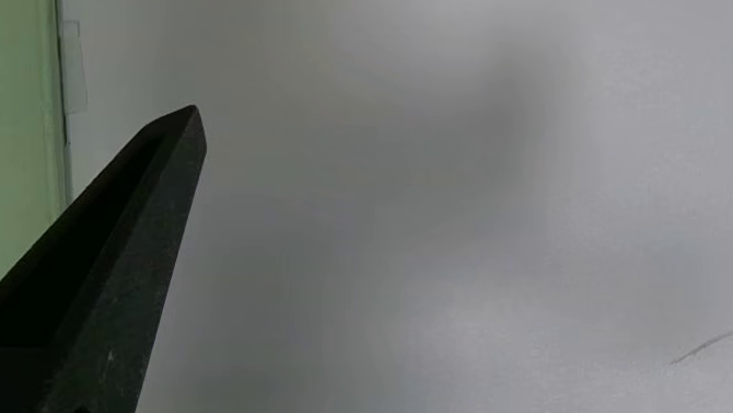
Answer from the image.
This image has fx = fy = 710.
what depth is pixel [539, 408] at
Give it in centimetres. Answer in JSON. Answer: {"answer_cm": 22.6}
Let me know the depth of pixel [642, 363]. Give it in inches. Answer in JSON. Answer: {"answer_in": 8.7}
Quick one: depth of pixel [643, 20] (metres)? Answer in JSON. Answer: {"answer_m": 0.219}
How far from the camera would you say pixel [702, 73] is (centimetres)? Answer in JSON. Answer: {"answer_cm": 21.8}
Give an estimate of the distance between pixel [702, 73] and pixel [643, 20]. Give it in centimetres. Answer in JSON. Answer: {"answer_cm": 2.5}
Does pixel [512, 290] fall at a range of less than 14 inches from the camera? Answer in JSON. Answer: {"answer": true}
